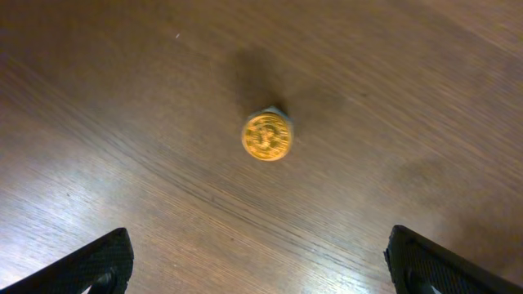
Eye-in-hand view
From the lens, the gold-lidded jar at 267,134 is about 222 millimetres away.
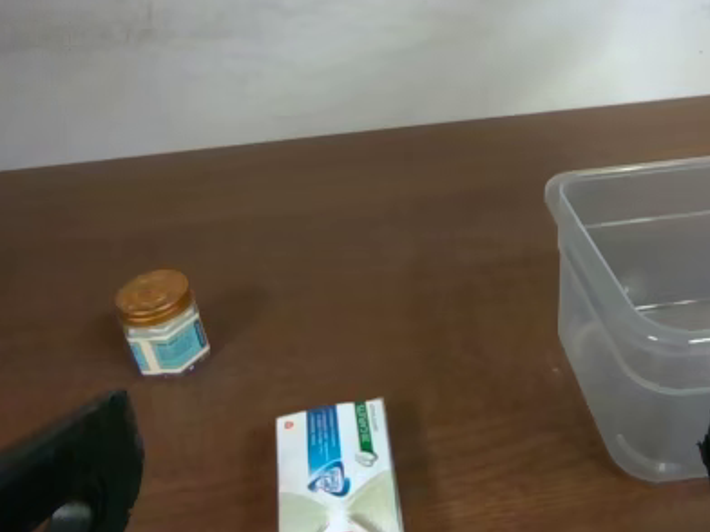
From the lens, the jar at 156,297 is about 322 millimetres away.
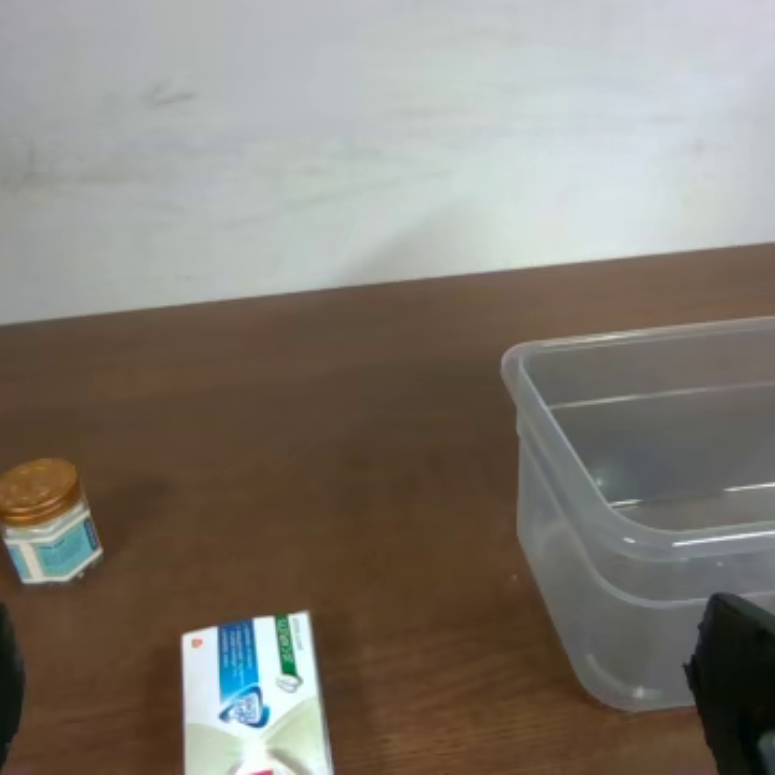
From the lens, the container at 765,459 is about 344 millimetres away.
